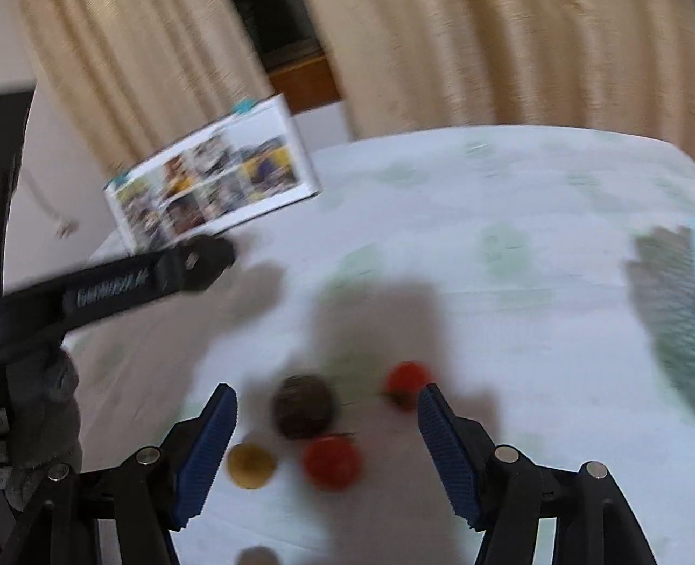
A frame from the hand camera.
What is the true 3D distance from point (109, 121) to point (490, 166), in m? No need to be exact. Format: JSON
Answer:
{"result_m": 0.96}
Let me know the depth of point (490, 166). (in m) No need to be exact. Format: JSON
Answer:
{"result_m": 0.35}
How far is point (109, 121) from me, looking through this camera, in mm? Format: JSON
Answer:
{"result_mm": 684}
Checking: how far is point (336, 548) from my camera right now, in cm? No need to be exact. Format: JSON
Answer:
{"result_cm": 12}
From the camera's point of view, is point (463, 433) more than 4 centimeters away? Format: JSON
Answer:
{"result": true}
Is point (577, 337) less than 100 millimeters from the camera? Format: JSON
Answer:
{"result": false}
